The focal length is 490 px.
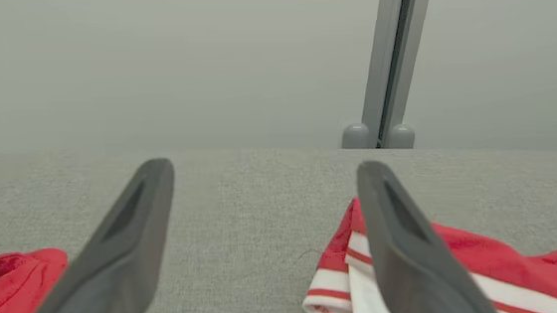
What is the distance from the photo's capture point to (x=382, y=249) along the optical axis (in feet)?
0.293

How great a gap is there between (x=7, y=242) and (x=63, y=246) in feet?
0.130

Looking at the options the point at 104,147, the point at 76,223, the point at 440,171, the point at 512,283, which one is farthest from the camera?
the point at 104,147

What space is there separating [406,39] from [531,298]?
52.1 cm

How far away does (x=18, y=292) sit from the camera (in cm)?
25.5

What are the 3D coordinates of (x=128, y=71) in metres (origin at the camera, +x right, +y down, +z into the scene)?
(-0.216, -0.123, 0.697)

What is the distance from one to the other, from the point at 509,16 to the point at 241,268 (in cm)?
56.5

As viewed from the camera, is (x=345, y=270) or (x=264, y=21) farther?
(x=264, y=21)

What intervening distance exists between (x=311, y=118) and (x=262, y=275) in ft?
1.544

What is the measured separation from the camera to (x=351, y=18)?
662mm

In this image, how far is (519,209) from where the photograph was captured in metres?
0.360

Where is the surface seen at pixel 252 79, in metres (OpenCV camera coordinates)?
(-0.039, -0.112, 0.707)

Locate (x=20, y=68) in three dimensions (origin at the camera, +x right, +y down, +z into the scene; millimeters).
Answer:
(-371, -127, 692)

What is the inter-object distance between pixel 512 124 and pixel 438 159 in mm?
390

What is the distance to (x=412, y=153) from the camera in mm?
453

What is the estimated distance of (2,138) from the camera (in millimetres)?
754

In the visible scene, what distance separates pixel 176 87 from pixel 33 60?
0.673 feet

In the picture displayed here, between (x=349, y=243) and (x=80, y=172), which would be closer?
(x=349, y=243)

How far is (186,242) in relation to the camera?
318 millimetres

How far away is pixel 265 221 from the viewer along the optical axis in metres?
0.340

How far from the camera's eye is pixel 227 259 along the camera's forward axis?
303mm

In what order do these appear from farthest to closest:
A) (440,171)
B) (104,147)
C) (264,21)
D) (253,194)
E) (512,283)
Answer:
(104,147) → (264,21) → (440,171) → (253,194) → (512,283)
